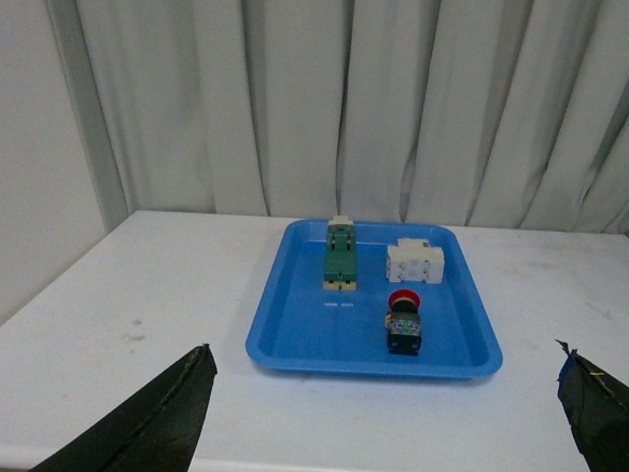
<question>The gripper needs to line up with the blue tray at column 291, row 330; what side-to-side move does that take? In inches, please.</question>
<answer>2.7 inches to the left</answer>
